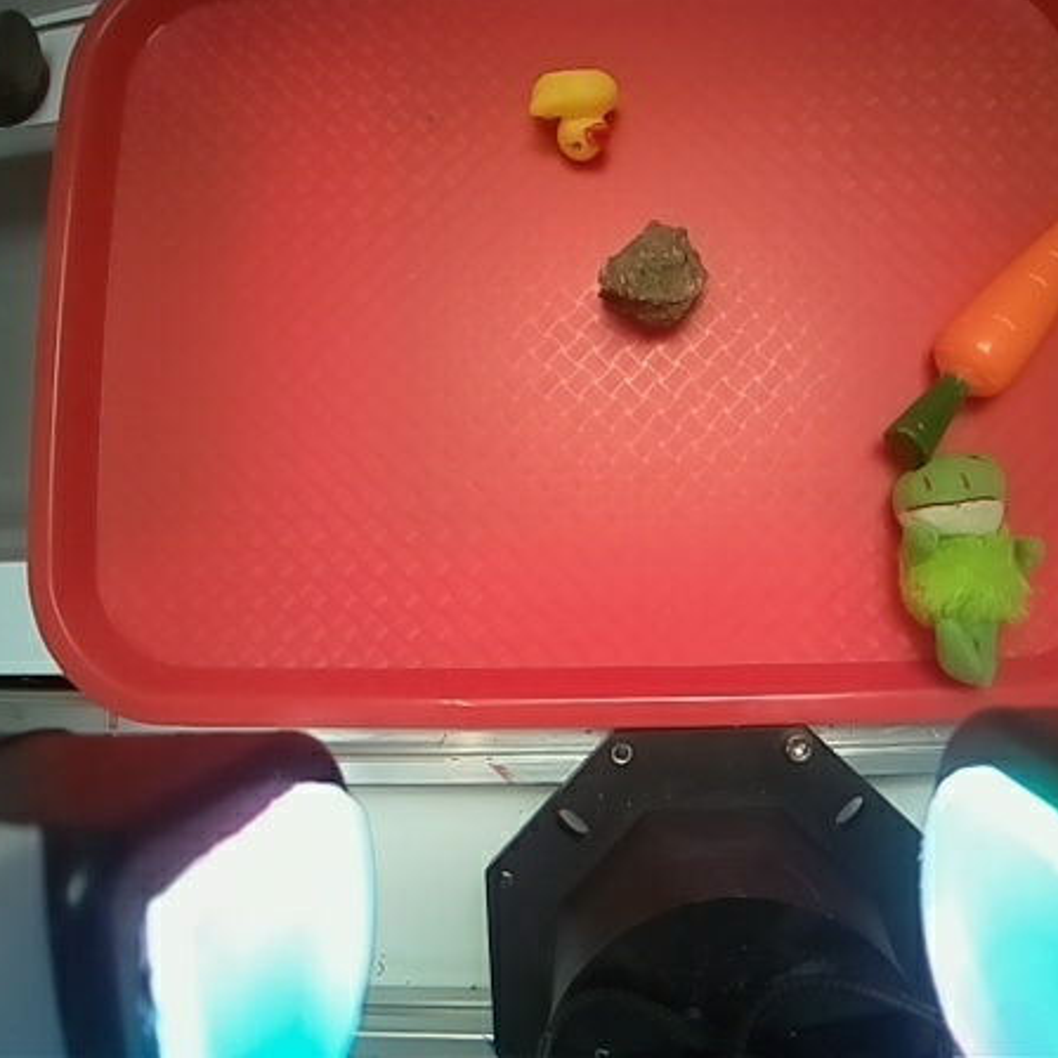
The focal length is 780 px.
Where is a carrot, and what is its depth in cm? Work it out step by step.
Pixel: (1007, 324)
Opposite edges: (974, 298), (1030, 355)
Apparent size = √((1030 - 974)² + (355 - 298)²) = 80 px
Physical size ≈ 2.9 cm
Distance = focal length × physical size / apparent size = 780 × 2.9 / 80 = 28.3 cm
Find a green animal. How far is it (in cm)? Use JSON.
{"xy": [964, 560], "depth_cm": 24.5}
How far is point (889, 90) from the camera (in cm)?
30.2
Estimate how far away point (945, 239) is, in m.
0.296
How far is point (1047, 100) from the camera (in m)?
0.300
